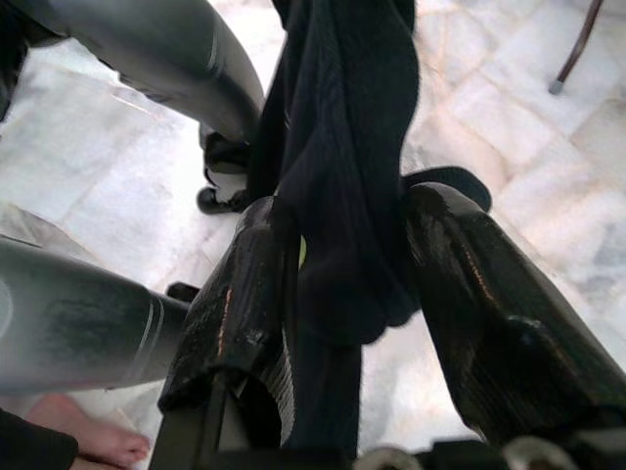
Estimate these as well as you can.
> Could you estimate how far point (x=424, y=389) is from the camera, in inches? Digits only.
31.7
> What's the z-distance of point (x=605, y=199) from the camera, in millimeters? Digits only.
929
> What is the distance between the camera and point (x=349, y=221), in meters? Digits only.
0.089
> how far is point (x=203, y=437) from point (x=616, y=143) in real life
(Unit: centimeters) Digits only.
120.4
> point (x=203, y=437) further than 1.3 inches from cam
yes
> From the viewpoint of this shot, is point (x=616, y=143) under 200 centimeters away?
yes
